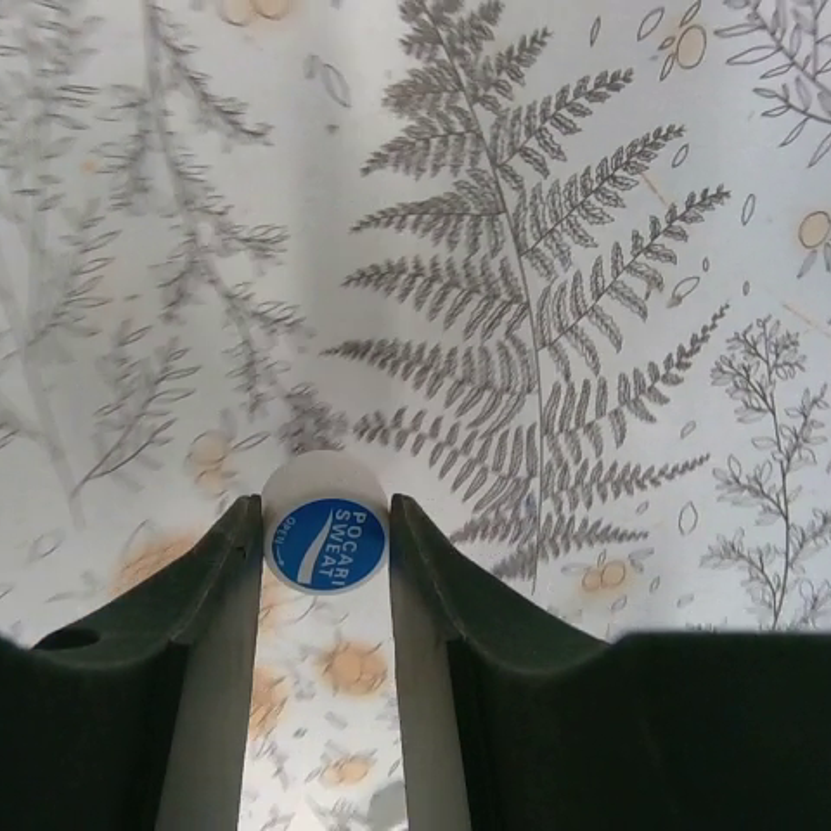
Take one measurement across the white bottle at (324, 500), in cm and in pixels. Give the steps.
Physical span ≈ 3.1 cm
Edge pixels: (323, 450), (328, 592)
Span in pixels = √((328 − 323)² + (592 − 450)²) = 142 px
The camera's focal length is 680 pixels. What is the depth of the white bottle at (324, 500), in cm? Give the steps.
Depth = focal length × physical span ÷ span in pixels = 680 × 3.1 ÷ 142 = 14.8 cm
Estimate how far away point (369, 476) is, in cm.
15.3
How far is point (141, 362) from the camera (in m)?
0.167
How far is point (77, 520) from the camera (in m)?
0.184
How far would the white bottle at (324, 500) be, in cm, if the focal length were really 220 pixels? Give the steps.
Depth = focal length × physical span ÷ span in pixels = 220 × 3.1 ÷ 142 = 4.8 cm
